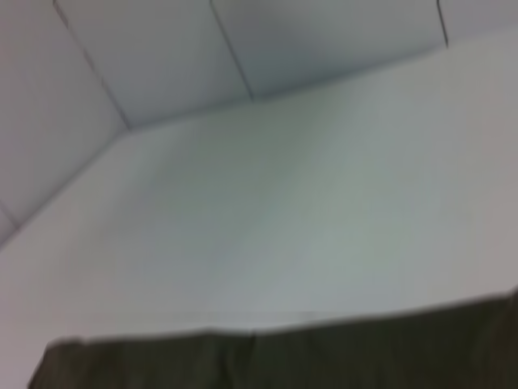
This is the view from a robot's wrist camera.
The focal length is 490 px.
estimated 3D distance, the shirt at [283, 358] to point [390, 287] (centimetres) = 11.3
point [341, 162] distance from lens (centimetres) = 66.3
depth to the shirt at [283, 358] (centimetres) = 42.5
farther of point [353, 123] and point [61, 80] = point [61, 80]
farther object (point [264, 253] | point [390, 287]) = point [264, 253]
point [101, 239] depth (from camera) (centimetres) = 78.4
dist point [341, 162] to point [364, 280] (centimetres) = 23.7
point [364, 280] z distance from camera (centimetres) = 46.0
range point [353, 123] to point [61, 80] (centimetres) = 70.2
